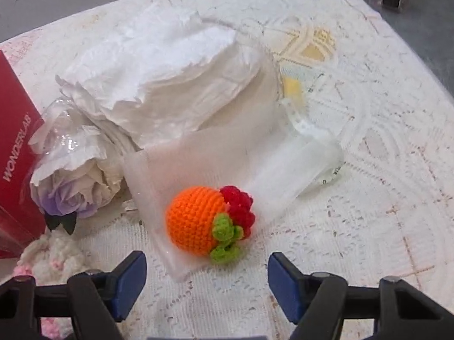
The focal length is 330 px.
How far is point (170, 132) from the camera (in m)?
0.211
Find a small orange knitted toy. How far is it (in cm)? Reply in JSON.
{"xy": [207, 220], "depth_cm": 17.9}
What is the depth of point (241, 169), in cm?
23.1
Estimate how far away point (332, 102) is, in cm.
26.4
